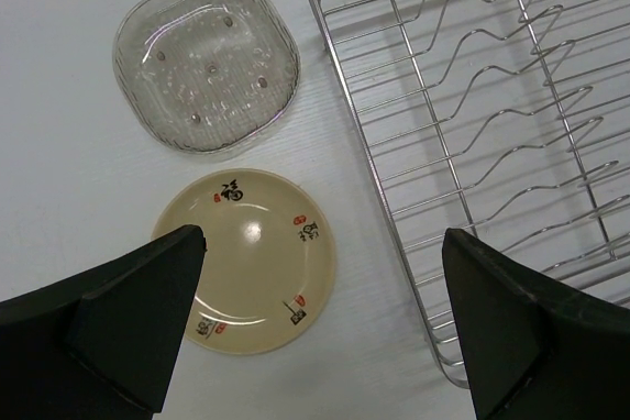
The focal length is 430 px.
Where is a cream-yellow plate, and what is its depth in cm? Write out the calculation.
Location: (267, 280)
Endpoints: (220, 171), (279, 345)
Size in pixels = sqrt((279 - 220)**2 + (345 - 171)**2) = 184 px
True size ~ 15.2 cm
Depth = focal length * true size / size in pixels = 430 * 15.2 / 184 = 35.5 cm
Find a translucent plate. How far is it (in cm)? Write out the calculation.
Location: (208, 61)
Endpoints: (131, 105), (282, 20)
Size in pixels = sqrt((282 - 131)**2 + (105 - 20)**2) = 173 px
True size ~ 14.7 cm
Depth = focal length * true size / size in pixels = 430 * 14.7 / 173 = 36.5 cm
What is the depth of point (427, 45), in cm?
38.9
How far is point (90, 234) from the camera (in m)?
0.359
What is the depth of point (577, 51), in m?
0.402
